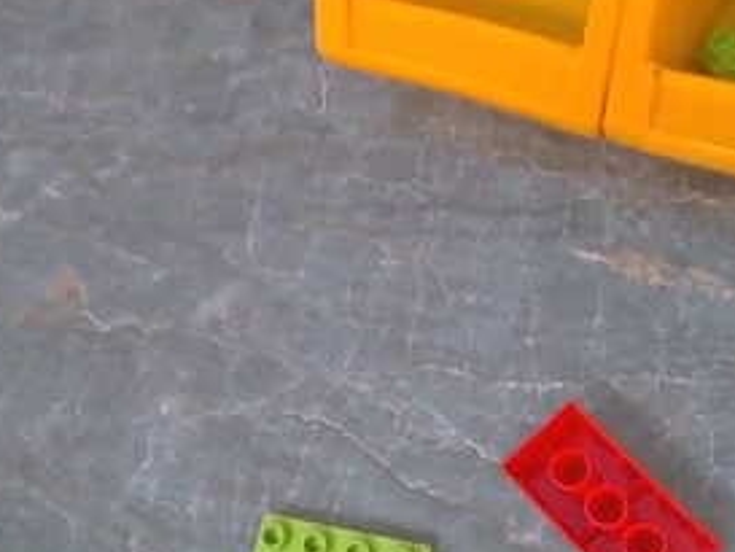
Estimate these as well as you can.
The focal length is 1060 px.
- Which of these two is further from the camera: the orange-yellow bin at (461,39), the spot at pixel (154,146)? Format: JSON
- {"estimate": "spot at pixel (154,146)"}
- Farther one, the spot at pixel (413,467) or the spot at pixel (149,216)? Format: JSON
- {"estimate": "spot at pixel (149,216)"}
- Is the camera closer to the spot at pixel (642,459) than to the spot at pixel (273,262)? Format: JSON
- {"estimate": true}
